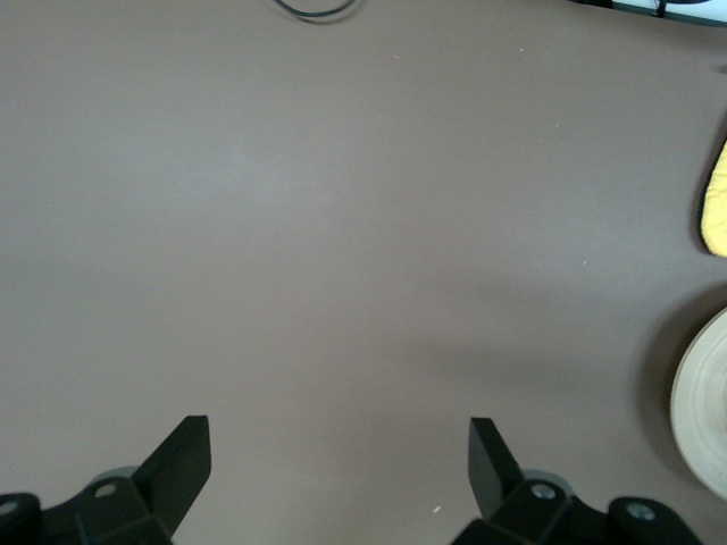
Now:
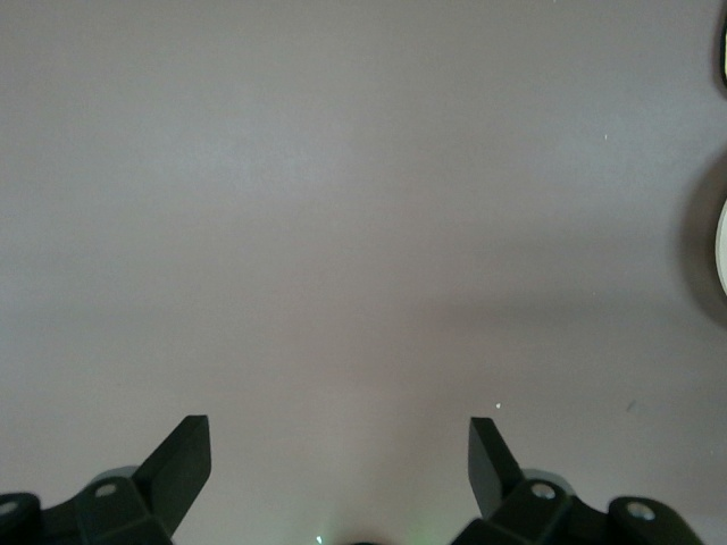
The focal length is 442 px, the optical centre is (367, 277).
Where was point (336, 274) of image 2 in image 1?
[294, 346]
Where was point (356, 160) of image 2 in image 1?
[336, 236]
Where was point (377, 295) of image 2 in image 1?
[332, 375]
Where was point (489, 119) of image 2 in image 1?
[475, 223]
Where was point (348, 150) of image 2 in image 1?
[330, 224]
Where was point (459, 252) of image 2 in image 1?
[423, 347]
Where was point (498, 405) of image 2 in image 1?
[435, 510]
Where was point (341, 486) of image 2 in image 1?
out of view
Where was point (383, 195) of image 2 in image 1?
[357, 276]
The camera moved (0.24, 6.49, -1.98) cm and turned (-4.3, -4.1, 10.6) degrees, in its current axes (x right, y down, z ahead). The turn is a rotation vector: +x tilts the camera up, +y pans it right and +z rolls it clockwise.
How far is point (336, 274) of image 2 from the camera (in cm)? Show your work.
Match in image 1: (294, 346)
Lens distortion: small
With the camera's turn undone = (294, 346) rotated by (4.3, 4.1, -10.6) degrees = (337, 321)
Disparity in y = 321 − 274 = 47 px
Pixels from centre = 321 − 277 = 44 px
Depth = (focal length × move down − pixels from centre × move ahead) ÷ disparity = (442 × 6.49 − 44 × (-1.98)) ÷ 47 = (2868.58 − (-87.12)) ÷ 47 = 2955.7 ÷ 47 = 62.9 cm
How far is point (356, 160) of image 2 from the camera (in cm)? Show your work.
Match in image 1: (336, 236)
Lens distortion: small
With the camera's turn undone = (336, 236) rotated by (4.3, 4.1, -10.6) degrees = (357, 206)
Disparity in y = 206 − 160 = 46 px
Pixels from centre = 206 − 277 = -71 px
Depth = (focal length × move down − pixels from centre × move ahead) ÷ disparity = (442 × 6.49 − (-71) × (-1.98)) ÷ 46 = (2868.58 − 140.58) ÷ 46 = 2728 ÷ 46 = 59.3 cm
